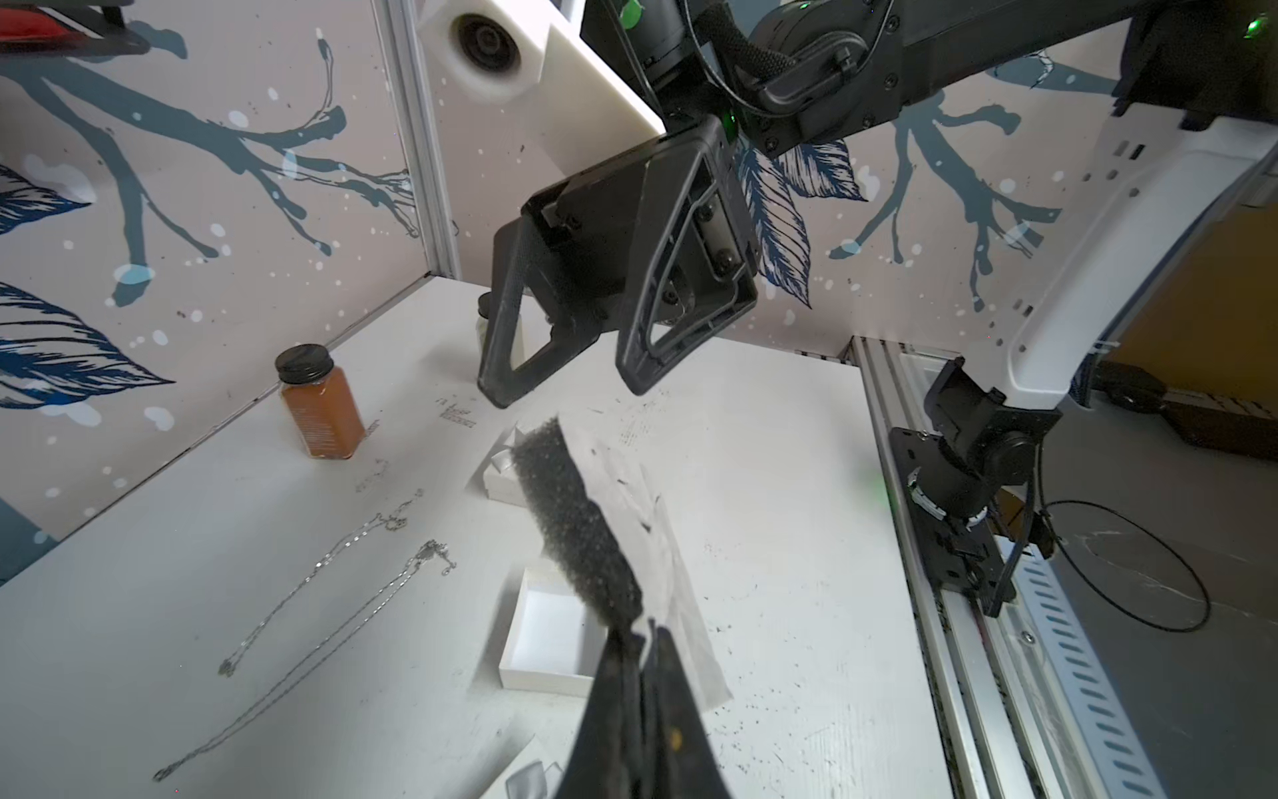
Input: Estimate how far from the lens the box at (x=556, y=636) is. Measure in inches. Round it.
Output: 14 inches
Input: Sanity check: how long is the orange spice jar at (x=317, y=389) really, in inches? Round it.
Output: 4 inches
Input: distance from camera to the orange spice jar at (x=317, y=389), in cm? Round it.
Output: 41 centimetres
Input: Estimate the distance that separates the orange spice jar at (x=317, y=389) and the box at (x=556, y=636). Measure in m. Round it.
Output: 0.30 metres
